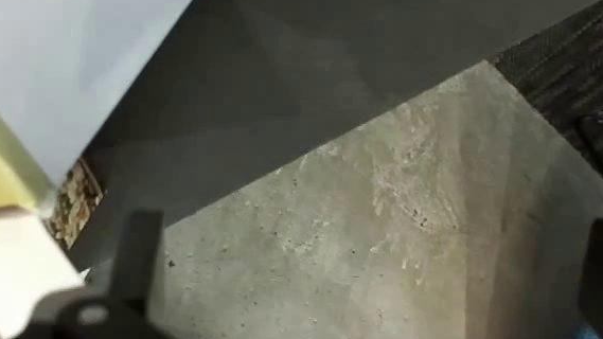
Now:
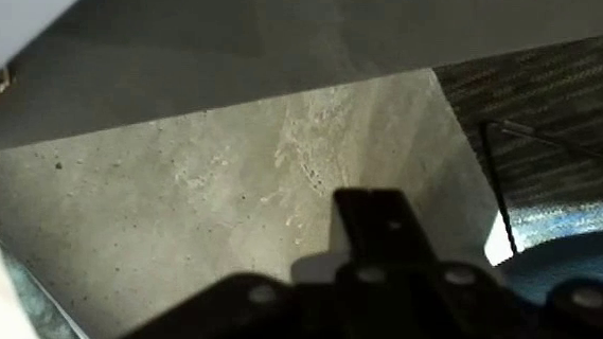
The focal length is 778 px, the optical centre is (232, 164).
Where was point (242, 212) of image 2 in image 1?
[355, 266]
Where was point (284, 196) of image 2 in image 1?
[393, 241]
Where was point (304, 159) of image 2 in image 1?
[403, 200]
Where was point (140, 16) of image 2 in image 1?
[192, 108]
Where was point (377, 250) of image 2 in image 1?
on the gripper
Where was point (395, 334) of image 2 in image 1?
on the gripper
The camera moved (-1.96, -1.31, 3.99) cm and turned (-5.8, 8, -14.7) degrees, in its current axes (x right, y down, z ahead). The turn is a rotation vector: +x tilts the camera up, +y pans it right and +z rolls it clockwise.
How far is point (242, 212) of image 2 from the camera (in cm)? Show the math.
Match in image 1: (355, 266)
Lens distortion: small
Without the rotation = (355, 266) rotated by (5.8, -8, 14.7) degrees = (227, 200)
Parallax in x = 227 - 242 = -15 px
Pixels from centre = 227 - 232 = -5 px
Depth = (focal length * move right - pixels from centre * move ahead) / parallax = (778 * (-1.96) - (-5) * 3.99) / (-15) = (-1524.88 - (-19.95)) / (-15) = -1504.93 / (-15) = 100.3 cm
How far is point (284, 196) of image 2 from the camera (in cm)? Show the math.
Match in image 1: (393, 241)
Lens distortion: small
Without the rotation = (393, 241) rotated by (5.8, -8, 14.7) degrees = (268, 186)
Parallax in x = 268 - 284 = -16 px
Pixels from centre = 268 - 232 = 36 px
Depth = (focal length * move right - pixels from centre * move ahead) / parallax = (778 * (-1.96) - 36 * 3.99) / (-16) = (-1524.88 - 143.64) / (-16) = -1668.52 / (-16) = 104.3 cm
